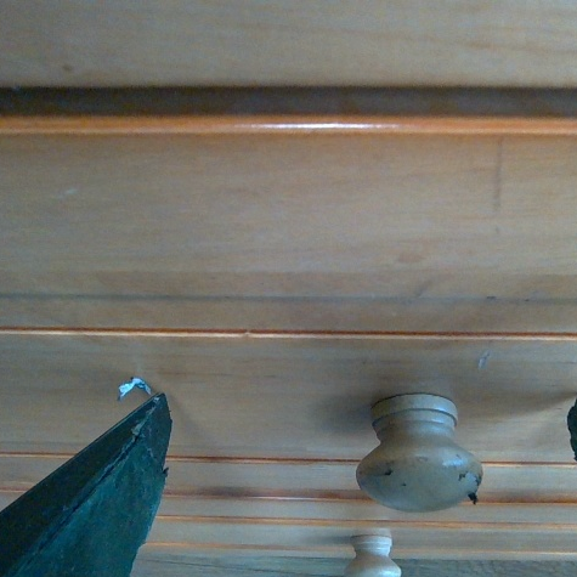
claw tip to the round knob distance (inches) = 0.6
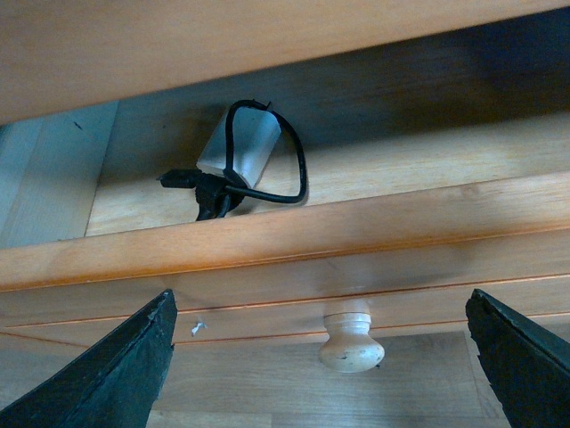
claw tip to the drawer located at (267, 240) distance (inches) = 1.0
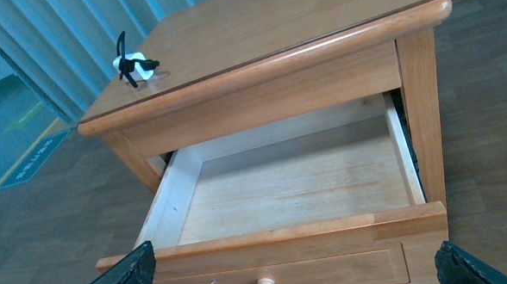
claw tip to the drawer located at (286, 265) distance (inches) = 10.2
